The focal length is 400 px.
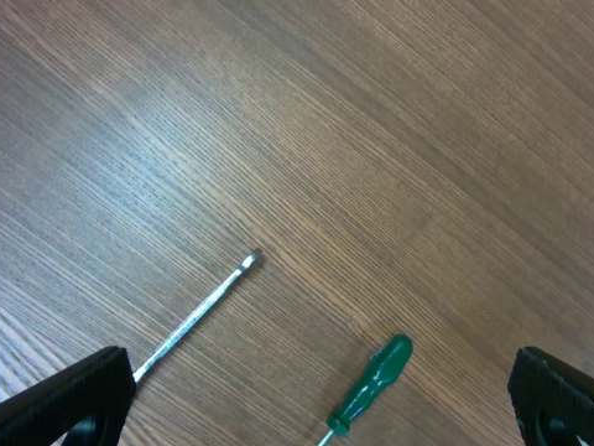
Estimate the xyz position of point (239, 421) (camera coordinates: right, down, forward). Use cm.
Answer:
(-3.5, 12.1, 24.6)

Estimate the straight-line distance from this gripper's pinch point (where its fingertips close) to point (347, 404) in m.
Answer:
0.177

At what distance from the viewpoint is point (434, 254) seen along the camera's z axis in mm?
285

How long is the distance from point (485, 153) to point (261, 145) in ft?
0.573

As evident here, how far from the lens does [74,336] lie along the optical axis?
0.789ft

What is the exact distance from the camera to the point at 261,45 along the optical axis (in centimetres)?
29.1

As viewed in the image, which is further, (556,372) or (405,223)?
(405,223)

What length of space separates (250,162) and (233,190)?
2.2 cm

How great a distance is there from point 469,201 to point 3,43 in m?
0.331

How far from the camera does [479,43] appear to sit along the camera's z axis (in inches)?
12.72

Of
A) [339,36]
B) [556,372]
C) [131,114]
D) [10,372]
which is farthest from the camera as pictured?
[339,36]

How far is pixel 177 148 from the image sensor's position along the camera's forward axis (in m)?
0.269

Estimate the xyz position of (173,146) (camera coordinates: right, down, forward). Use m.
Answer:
(-0.080, -0.050, 0.269)

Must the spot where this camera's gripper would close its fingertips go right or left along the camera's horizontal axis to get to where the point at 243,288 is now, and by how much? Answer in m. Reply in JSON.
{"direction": "left", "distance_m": 0.040}

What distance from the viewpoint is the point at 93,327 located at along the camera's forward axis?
0.243 meters

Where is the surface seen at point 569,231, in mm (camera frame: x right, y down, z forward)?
(220, 6, 306)

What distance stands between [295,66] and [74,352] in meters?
0.233

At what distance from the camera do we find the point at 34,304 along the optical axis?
24.0 cm

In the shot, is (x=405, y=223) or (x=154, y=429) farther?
(x=405, y=223)

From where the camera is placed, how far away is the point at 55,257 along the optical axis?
0.808ft

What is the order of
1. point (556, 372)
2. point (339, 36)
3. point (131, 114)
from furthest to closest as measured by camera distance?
point (339, 36)
point (131, 114)
point (556, 372)

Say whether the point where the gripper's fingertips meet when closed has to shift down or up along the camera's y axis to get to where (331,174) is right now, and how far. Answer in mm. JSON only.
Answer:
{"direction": "up", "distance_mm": 68}

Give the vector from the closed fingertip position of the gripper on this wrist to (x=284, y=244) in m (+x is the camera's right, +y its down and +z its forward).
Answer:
(-0.014, -0.020, 0.174)

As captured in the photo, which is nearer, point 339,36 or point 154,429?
point 154,429

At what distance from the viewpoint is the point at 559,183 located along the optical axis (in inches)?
12.30

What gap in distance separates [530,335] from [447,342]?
6.9 centimetres

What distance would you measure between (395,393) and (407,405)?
0.040 ft
